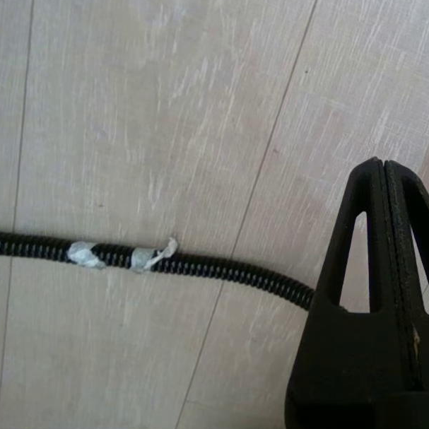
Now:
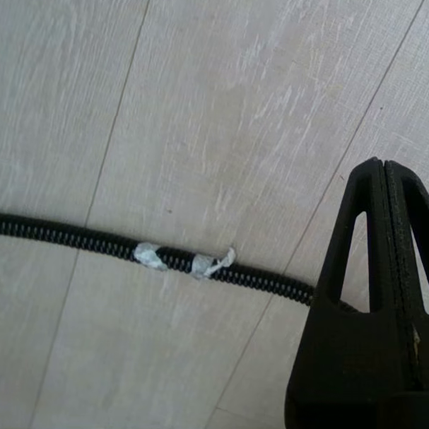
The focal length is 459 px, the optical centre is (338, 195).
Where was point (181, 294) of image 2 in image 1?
[128, 291]
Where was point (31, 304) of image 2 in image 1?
out of view
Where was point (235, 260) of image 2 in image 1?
[178, 249]
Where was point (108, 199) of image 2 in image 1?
[32, 200]
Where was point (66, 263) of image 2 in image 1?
[1, 273]
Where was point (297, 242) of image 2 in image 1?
[239, 224]
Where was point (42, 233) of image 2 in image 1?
out of view
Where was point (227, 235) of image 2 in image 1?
[166, 224]
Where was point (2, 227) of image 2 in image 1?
out of view
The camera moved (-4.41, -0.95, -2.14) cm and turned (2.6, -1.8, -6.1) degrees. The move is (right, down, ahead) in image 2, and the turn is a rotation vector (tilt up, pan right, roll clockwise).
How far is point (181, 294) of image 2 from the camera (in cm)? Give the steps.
In image 1: (128, 291)
Lens distortion: small
Without the rotation = (128, 291) rotated by (-2.6, 1.8, 6.1) degrees = (133, 289)
Disparity in x = 133 - 181 = -48 px
Pixels from centre = 133 - 338 = -205 px
Depth = (focal length * move right - pixels from centre * move ahead) / disparity = (459 * (-4.41) - (-205) * (-2.14)) / (-48) = (-2024.19 - 438.7) / (-48) = -2462.89 / (-48) = 51.3 cm
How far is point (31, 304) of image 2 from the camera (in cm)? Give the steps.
In image 1: out of view, so can't triangulate
Depth by eye: about 52.9 cm
